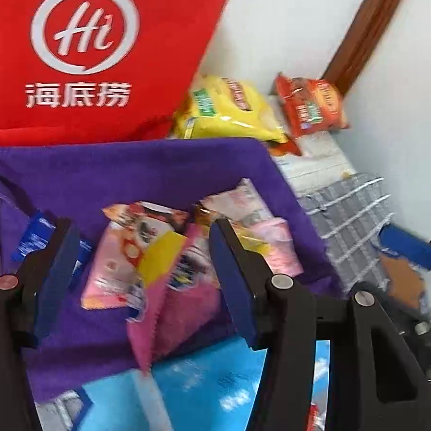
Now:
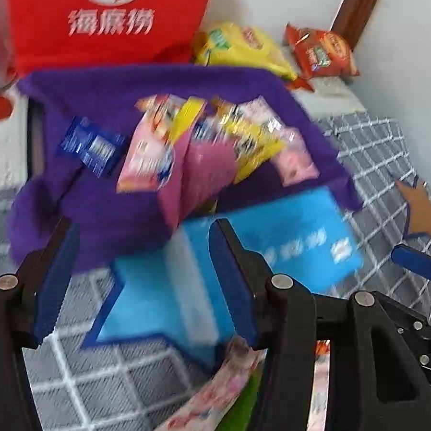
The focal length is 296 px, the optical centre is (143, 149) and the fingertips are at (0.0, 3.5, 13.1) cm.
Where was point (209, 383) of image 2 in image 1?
out of view
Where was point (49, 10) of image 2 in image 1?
[2, 78]
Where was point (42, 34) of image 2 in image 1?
out of view
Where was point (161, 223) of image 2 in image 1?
[131, 359]
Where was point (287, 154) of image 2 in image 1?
[272, 255]
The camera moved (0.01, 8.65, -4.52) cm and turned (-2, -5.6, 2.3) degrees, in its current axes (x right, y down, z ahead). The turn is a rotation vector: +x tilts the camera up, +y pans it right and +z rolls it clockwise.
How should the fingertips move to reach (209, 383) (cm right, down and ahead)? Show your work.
In image 1: out of view, so can't triangulate
Estimated depth ~ 15.1 cm
Right of the camera ~ 4.5 cm
Down from the camera ~ 15.9 cm
Offset = (right, down, depth) - fingertips = (4.5, 15.9, 15.1) - (0.0, 3.5, 13.1) = (4.5, 12.4, 2.0) cm
Between the fingers? no
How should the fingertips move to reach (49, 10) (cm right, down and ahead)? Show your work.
In image 1: (2, 78)
Lens distortion: too large to triangulate
Estimated depth ~ 27.8 cm
Right of the camera ~ -10.0 cm
Down from the camera ~ -14.7 cm
Offset = (right, down, depth) - fingertips = (-10.0, -14.7, 27.8) - (0.0, 3.5, 13.1) = (-10.0, -18.2, 14.7) cm
Between the fingers? no
